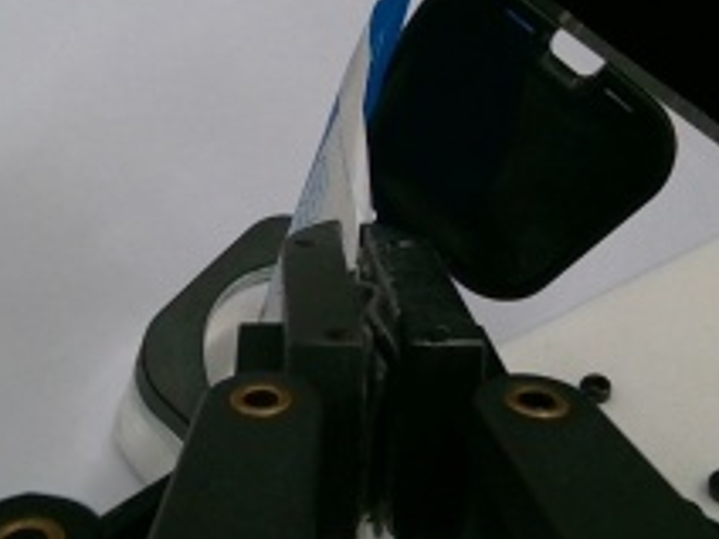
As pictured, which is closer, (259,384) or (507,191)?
(259,384)

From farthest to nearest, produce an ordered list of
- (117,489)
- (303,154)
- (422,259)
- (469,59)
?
(303,154), (117,489), (469,59), (422,259)

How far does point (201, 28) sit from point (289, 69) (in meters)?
0.047

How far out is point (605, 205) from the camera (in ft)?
0.623

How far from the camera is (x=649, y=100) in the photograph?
0.177 metres

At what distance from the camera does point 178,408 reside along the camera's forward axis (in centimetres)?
18.1

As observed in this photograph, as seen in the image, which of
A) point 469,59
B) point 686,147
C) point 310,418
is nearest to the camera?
point 310,418

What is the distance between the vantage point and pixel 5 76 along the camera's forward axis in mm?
299

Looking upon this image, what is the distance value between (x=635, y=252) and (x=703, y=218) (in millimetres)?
60

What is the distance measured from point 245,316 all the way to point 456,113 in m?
0.080

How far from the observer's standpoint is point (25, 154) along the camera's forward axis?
285mm

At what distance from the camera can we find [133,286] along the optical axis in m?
0.278

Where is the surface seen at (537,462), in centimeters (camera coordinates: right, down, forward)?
(1.6, 1.7, 6.7)

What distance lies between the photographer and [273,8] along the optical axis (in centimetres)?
37.6

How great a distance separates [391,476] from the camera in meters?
0.085

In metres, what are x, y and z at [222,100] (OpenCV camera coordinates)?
(-0.064, -0.078, 0.336)

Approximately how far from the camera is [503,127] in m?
0.194

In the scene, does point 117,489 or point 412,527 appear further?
point 117,489

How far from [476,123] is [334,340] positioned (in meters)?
0.127

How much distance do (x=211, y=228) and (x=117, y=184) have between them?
1.70 inches

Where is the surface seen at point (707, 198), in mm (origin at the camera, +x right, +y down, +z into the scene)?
(191, -39, 430)

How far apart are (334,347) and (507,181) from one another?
129mm

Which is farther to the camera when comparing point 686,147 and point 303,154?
point 686,147
